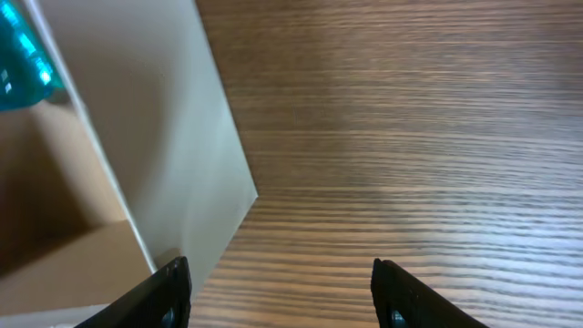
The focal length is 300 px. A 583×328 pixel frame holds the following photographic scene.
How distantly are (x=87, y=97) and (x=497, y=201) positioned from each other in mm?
203

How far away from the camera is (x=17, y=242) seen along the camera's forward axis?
8.56 inches

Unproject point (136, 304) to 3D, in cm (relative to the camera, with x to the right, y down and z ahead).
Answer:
(-3.2, 3.0, 6.2)

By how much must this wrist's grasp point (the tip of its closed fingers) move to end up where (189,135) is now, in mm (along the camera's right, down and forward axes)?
(-45, -48, 40)

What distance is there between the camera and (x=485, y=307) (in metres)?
0.192

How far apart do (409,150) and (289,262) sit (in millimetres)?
109

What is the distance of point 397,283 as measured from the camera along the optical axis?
0.075m

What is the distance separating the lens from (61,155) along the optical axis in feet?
0.673

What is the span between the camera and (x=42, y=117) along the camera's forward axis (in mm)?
197

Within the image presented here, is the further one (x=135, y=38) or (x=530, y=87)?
(x=530, y=87)

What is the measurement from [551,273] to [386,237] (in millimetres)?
99

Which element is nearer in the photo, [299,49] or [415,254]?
[299,49]

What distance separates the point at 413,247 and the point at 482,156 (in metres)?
0.068

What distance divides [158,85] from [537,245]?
22.3 centimetres

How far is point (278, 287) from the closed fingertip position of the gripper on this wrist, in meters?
0.131

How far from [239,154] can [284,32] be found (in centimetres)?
7.4

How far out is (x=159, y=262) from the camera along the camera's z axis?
10.6cm

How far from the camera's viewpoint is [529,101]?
0.151 metres

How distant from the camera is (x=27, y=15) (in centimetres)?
16.7

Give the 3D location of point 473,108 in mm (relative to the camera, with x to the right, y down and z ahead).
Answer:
(98, -29, 156)

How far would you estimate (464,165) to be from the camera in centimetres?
16.6

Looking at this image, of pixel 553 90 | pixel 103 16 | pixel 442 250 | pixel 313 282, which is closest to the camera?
pixel 103 16

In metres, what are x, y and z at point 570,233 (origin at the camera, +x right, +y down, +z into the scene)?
(0.162, 0.040, 0.168)

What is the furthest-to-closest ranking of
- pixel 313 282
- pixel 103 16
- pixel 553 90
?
pixel 313 282 → pixel 553 90 → pixel 103 16

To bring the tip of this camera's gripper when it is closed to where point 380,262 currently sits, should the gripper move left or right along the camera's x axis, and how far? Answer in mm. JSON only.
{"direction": "right", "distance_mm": 28}

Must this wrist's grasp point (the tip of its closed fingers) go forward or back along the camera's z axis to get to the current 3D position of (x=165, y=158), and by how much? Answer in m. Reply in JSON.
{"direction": "forward", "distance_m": 0.023}

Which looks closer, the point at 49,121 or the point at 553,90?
the point at 553,90
